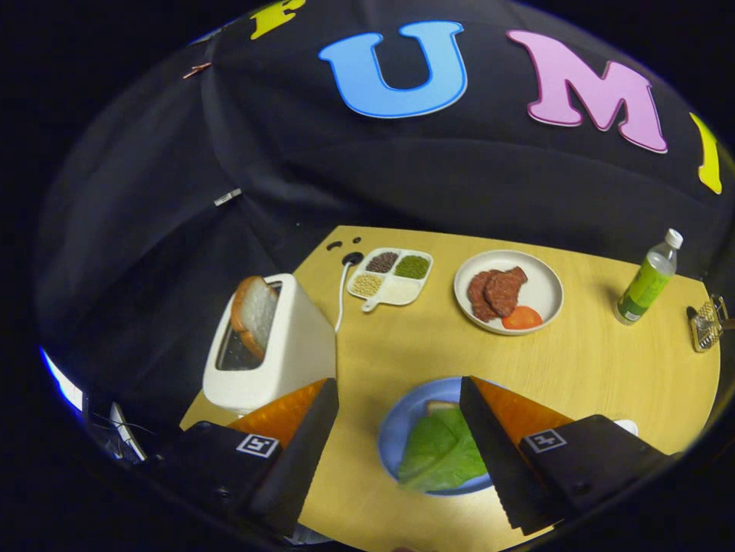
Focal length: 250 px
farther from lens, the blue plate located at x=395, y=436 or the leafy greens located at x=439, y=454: the blue plate
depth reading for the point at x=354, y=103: 455 millimeters
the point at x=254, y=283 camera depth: 288 millimeters
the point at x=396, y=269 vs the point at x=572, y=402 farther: the point at x=396, y=269
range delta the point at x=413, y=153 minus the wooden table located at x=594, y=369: 270 millimeters
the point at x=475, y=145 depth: 426 millimeters
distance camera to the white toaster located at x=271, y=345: 252 millimeters
